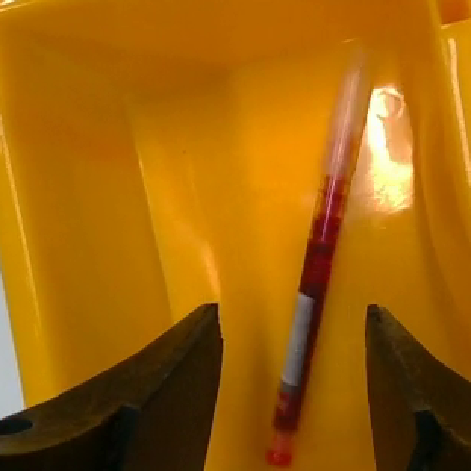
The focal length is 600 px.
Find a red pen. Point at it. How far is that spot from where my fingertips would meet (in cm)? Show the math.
Where the fingertips would meet: pixel (291, 319), depth ≈ 14.9 cm
Red pen: pixel (315, 280), depth ≈ 19.7 cm
Ahead = object depth − fingertip depth = 19.7 − 14.9 = 4.8 cm
Right of the fingertips ≈ 0.6 cm
Down from the fingertips ≈ -0.6 cm
Distance = √(ahead² + right² + down²) = √(4.8² + 0.6² + (-0.6)²) = 4.9 cm
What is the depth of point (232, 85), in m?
0.204
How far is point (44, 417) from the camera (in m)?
0.079
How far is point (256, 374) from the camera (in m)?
0.206
